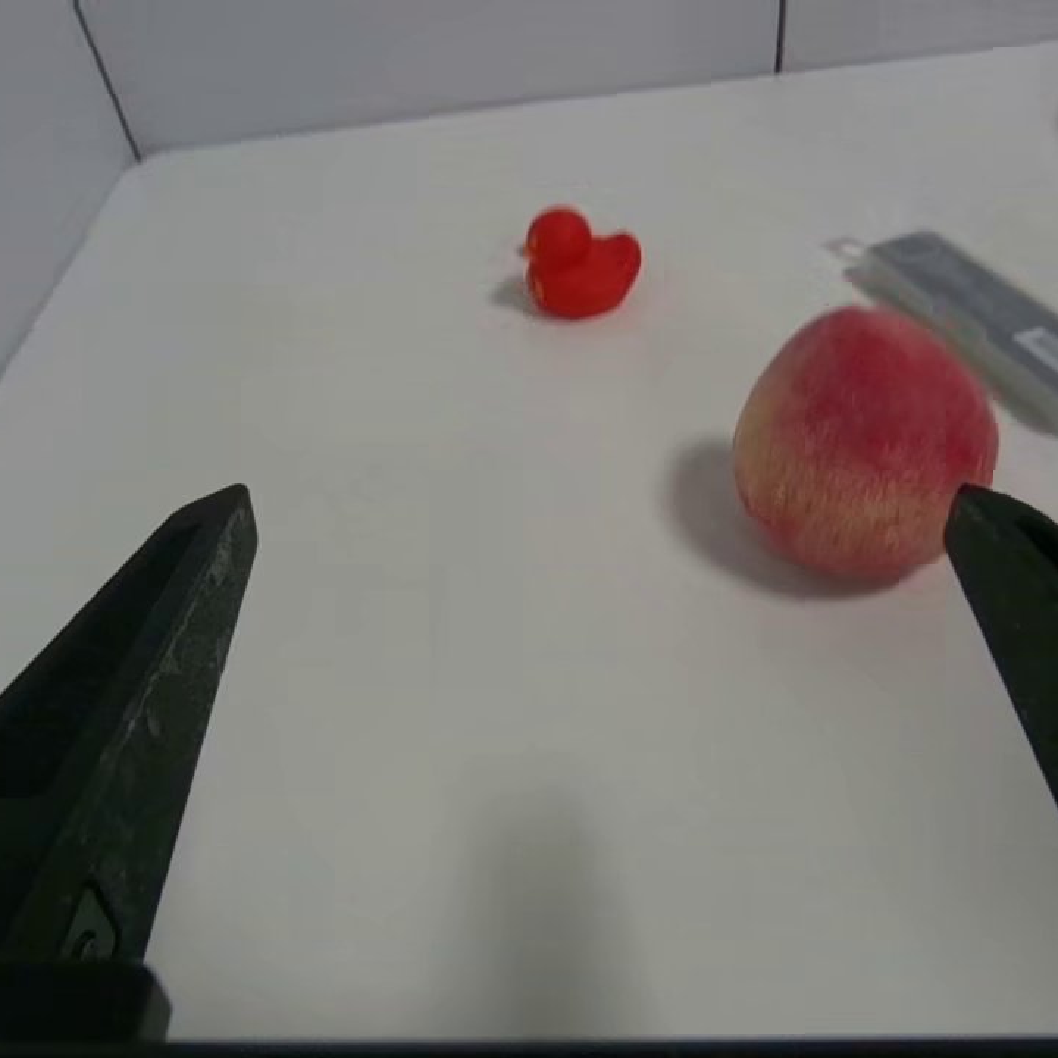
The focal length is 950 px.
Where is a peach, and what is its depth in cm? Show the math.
Position in the image: (866, 438)
Endpoints: (787, 555), (936, 339)
Size in pixels = sqrt((936 - 787)^2 + (555 - 339)^2) = 262 px
Physical size ≈ 7.4 cm
Distance from the camera = focal length * physical size / size in pixels = 950 * 7.4 / 262 = 26.8 cm
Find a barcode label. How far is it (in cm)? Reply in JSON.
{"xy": [1042, 343], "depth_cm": 34.4}
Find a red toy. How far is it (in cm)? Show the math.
Position in the image: (585, 266)
Endpoints: (525, 246), (626, 291)
Size in pixels = sqrt((626 - 525)^2 + (291 - 246)^2) = 111 px
Physical size ≈ 4.7 cm
Distance from the camera = focal length * physical size / size in pixels = 950 * 4.7 / 111 = 40.2 cm
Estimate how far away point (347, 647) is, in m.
0.30
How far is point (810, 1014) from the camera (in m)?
0.21
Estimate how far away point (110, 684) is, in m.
0.09
